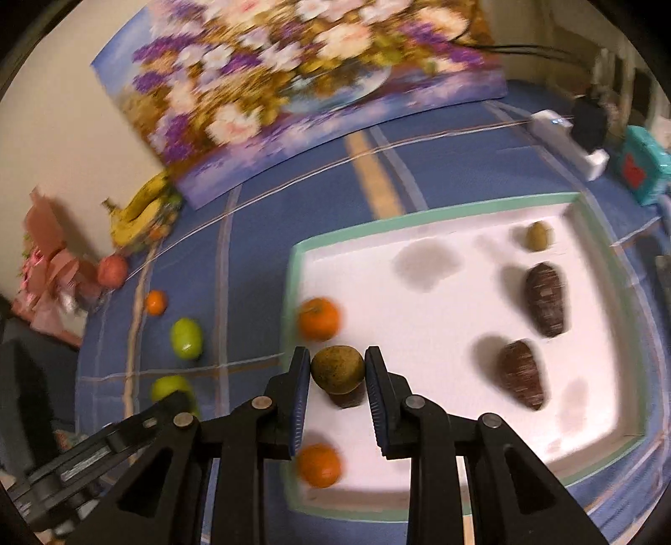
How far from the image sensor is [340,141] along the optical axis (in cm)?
33.5

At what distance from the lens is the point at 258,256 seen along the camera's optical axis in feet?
0.95

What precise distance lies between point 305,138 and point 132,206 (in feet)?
1.22

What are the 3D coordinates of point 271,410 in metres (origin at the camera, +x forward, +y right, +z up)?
(0.074, -0.020, -0.039)

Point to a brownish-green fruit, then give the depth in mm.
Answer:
[338,369], 114 mm

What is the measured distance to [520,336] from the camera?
15.7 centimetres

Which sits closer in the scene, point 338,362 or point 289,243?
point 338,362

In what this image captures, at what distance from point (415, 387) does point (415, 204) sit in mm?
170

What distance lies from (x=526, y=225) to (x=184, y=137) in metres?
0.47

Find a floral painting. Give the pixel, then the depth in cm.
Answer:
(294, 92), 28.2 cm

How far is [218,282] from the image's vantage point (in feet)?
0.98

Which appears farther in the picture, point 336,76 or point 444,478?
point 336,76

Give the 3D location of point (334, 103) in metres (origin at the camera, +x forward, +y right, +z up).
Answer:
(0.300, 0.000, 0.264)

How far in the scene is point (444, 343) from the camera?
0.18 m

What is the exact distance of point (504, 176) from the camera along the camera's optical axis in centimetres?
21.5

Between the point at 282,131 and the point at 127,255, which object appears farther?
the point at 127,255

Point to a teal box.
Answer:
(644, 170)

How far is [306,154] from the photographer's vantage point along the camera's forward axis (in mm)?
350

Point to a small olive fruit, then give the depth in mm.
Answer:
[539, 236], 161 mm

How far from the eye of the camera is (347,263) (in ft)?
0.78

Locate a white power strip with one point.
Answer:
[566, 141]
